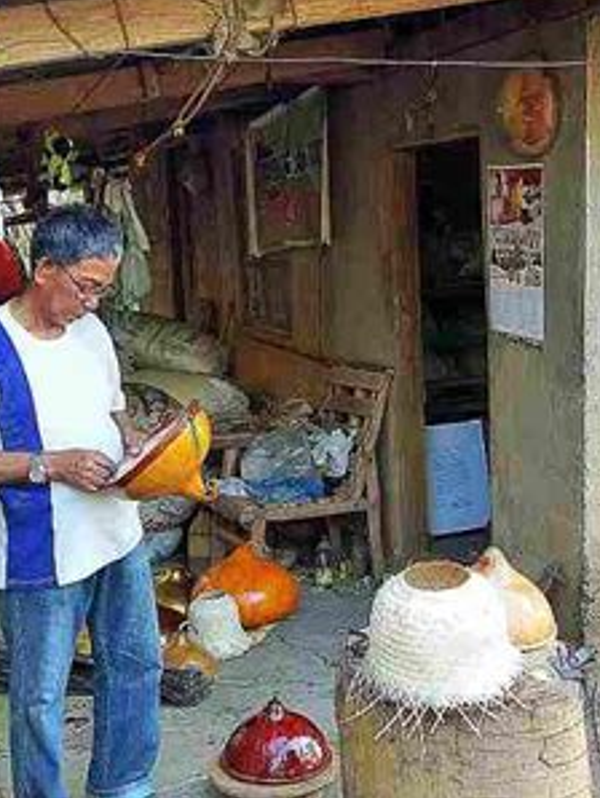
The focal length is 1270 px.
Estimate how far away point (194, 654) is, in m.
5.46
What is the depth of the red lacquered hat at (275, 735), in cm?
408.2
